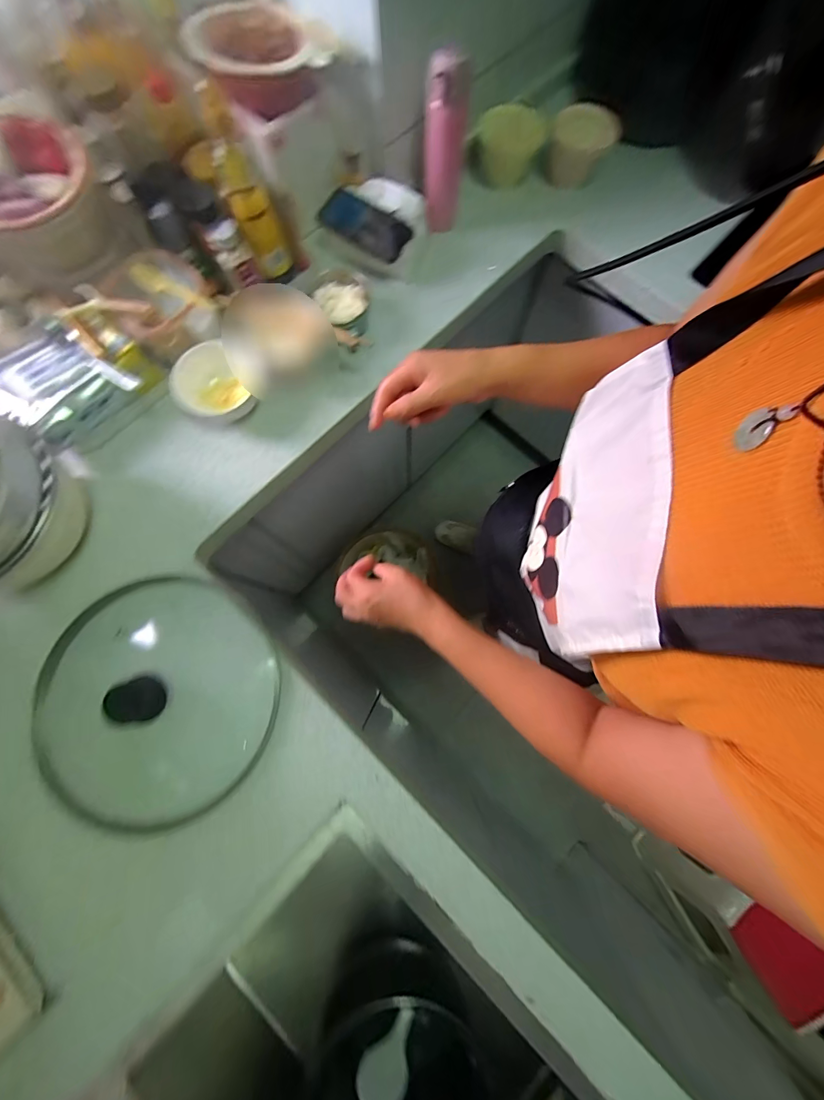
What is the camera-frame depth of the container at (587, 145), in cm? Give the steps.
Edges: (578, 102), (578, 187)
Real size across the line of sight: about 16.1 cm
Size in the image = 187 - 102 = 85 px
Focal length: about 370 px
Depth = focal length * real size / size in the image = 370 * 16.1 / 85 = 70.1 cm
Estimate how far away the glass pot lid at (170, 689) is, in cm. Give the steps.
Edges: (157, 578), (157, 830)
Real size across the line of sight: about 33.1 cm
Size in the image = 830 - 578 = 252 px
Depth = focal length * real size / size in the image = 370 * 33.1 / 252 = 48.6 cm
